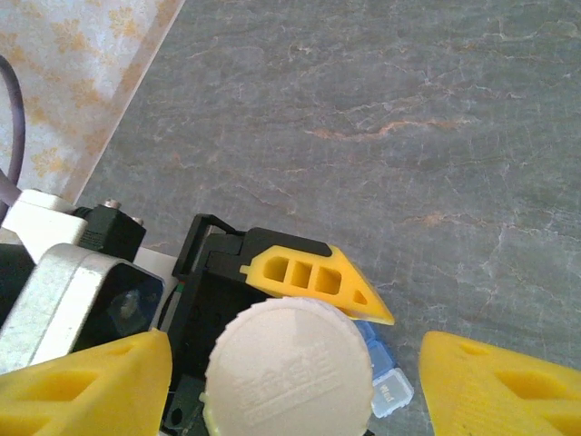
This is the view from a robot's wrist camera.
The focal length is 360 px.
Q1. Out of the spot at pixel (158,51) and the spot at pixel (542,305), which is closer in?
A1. The spot at pixel (542,305) is nearer the lens.

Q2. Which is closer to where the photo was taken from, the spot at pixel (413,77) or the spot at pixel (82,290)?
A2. Going with the spot at pixel (82,290).

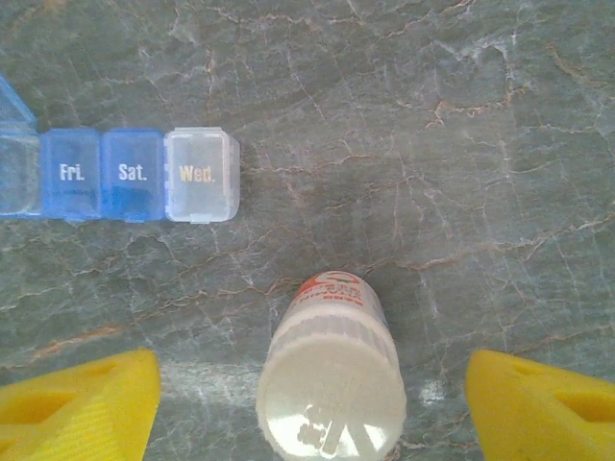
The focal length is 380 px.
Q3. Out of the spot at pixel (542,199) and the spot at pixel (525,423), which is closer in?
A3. The spot at pixel (525,423) is nearer the lens.

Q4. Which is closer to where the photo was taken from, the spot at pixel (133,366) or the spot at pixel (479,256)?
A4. Going with the spot at pixel (133,366).

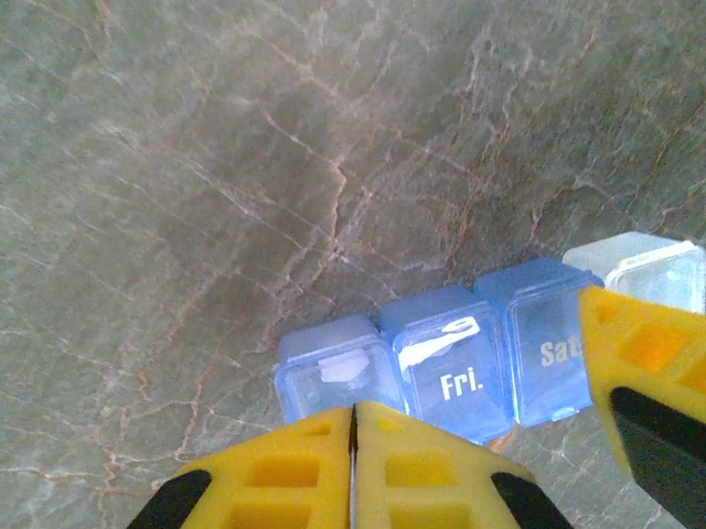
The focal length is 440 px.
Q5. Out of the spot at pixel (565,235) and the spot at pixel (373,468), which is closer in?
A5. The spot at pixel (373,468) is nearer the lens.

